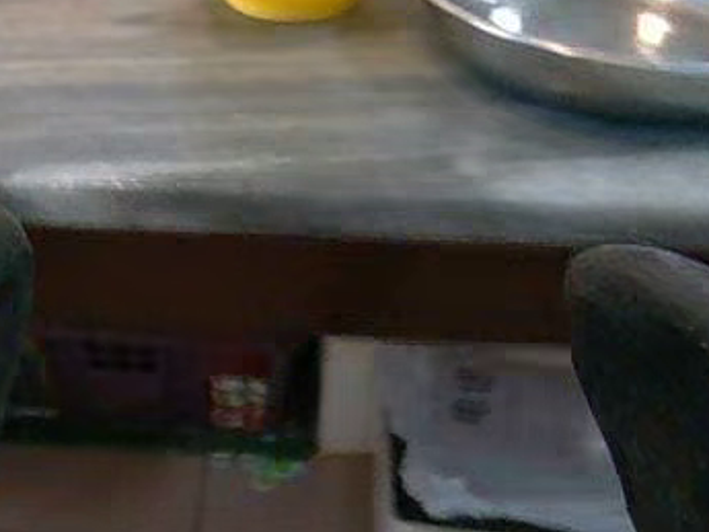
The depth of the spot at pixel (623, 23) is 33 centimeters.
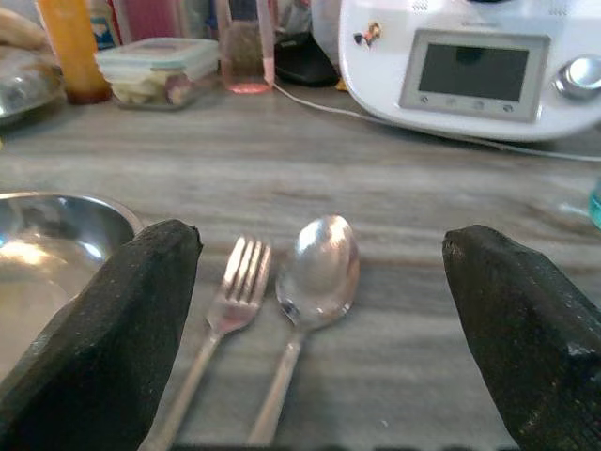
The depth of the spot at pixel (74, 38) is 45 centimeters.
